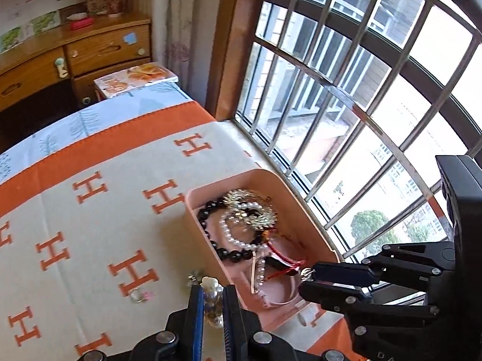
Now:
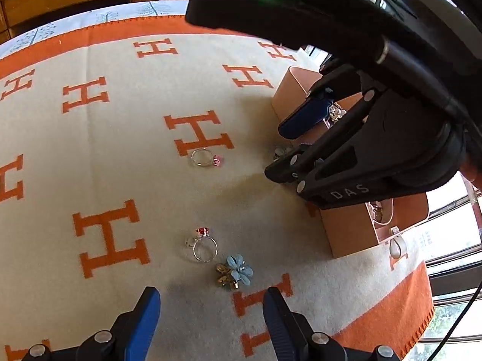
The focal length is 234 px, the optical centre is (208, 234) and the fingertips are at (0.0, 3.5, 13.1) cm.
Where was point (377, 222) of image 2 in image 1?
[277, 303]
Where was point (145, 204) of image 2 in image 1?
[114, 333]
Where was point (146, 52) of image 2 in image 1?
[84, 195]
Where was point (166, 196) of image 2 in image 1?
[124, 326]
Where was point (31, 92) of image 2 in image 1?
[14, 248]
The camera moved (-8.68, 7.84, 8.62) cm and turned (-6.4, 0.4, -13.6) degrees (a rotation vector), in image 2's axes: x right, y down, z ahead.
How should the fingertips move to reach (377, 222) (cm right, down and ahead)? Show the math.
In image 1: (277, 303)
Lens distortion: too large to triangulate
Depth ≈ 17.1 cm
Right of the camera ≈ 15.3 cm
Down from the camera ≈ -1.1 cm
From the fingertips = (right, down, depth) − fingertips = (15.3, -1.1, 17.1) − (0.0, 3.5, 13.1) = (15.3, -4.6, 4.0) cm
Between the fingers? no
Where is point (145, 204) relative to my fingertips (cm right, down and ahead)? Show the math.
In image 1: (114, 333)
Lens distortion: too large to triangulate
Depth ≈ 15.3 cm
Right of the camera = (x − centre x) × depth / focal length = (145 − 208) × 15.3 / 234 = -4.1 cm
Down from the camera = (y − centre y) × depth / focal length = (204 − 234) × 15.3 / 234 = -2.0 cm
From the fingertips = (right, down, depth) − fingertips = (-4.1, -2.0, 15.3) − (0.0, 3.5, 13.1) = (-4.1, -5.5, 2.2) cm
Between the fingers? no
